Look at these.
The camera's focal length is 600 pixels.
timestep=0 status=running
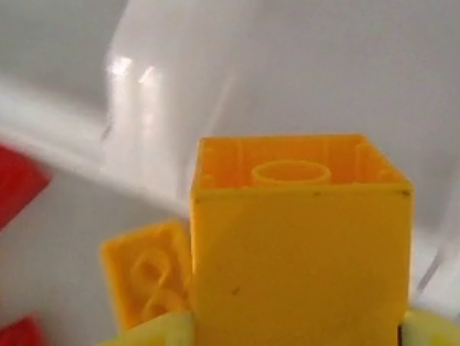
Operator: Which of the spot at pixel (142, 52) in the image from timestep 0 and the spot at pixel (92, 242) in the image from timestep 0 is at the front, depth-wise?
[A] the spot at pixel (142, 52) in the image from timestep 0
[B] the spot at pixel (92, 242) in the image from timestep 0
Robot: [A] the spot at pixel (142, 52) in the image from timestep 0
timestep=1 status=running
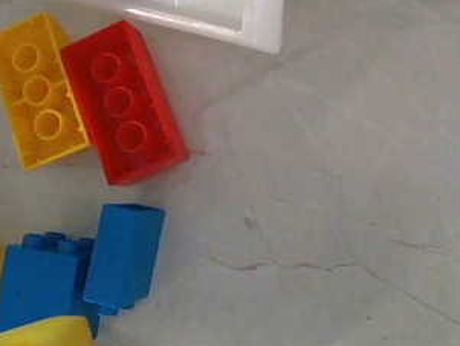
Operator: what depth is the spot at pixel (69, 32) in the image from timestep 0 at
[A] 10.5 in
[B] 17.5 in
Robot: [A] 10.5 in
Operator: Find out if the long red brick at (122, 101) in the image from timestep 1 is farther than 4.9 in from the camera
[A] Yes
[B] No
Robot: [A] Yes
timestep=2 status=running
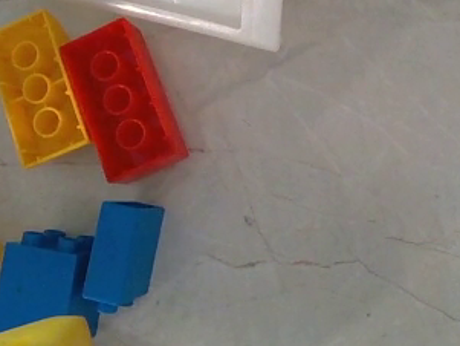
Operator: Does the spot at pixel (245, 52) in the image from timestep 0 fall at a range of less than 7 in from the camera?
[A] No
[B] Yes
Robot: [A] No
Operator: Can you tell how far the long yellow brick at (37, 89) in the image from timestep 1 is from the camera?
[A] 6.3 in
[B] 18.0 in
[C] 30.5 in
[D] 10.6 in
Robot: [D] 10.6 in
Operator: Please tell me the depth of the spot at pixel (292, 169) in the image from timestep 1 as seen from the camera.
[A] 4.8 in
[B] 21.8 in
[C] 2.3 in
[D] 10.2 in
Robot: [D] 10.2 in
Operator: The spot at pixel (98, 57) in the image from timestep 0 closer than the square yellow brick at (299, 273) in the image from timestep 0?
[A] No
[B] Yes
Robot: [A] No
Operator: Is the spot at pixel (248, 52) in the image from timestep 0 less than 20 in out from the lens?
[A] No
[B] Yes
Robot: [B] Yes
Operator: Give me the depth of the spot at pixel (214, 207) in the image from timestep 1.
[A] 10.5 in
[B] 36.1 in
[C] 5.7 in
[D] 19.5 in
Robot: [A] 10.5 in
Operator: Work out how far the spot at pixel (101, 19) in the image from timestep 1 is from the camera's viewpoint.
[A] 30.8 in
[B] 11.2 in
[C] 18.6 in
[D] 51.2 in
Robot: [B] 11.2 in
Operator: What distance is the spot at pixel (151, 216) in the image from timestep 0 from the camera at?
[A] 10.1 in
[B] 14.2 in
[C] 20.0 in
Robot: [A] 10.1 in
